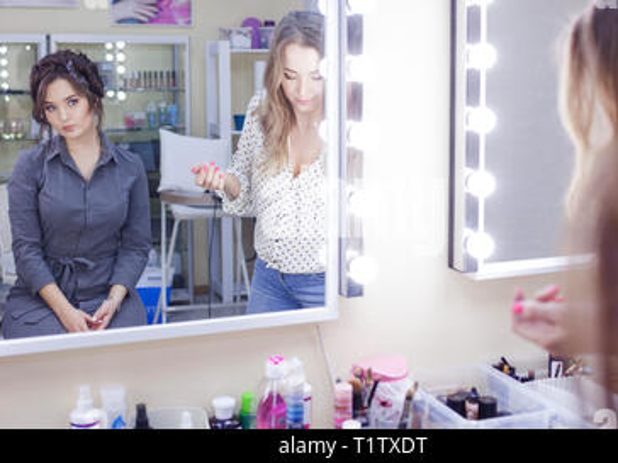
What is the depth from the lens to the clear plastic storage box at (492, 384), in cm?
127.4
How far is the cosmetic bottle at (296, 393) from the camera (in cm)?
116.2
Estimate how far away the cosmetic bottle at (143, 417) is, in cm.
110.5
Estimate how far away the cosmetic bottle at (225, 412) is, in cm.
114.6
